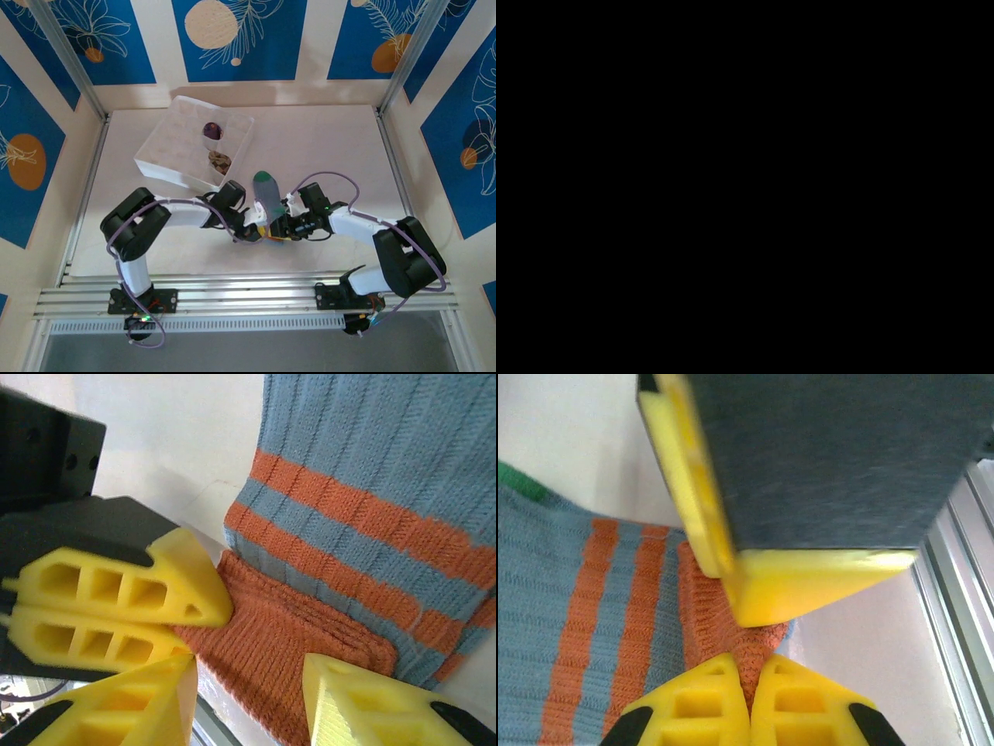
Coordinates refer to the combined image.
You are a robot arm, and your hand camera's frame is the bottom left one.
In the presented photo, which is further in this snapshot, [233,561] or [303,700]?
[233,561]

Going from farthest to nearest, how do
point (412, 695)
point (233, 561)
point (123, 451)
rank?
1. point (123, 451)
2. point (233, 561)
3. point (412, 695)

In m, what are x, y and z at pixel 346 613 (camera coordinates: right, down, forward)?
(0.031, 0.017, 0.094)

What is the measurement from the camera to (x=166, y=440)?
0.164 meters

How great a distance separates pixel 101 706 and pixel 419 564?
83 mm

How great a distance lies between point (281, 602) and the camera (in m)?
0.102

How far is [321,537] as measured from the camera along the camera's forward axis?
0.095m

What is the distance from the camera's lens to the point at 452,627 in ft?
0.249

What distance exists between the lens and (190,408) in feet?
0.469

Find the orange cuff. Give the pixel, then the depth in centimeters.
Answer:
(287, 637), 9.6 centimeters

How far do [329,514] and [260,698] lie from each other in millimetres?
59

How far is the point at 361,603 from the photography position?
90 millimetres

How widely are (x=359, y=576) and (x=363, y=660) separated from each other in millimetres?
24

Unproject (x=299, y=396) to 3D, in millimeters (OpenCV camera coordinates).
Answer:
(16, -50, 93)

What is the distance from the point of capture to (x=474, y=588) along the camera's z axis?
0.234 feet

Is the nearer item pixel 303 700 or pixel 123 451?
pixel 303 700

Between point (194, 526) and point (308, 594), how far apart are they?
8.3 cm

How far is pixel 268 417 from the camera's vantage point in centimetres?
10.2
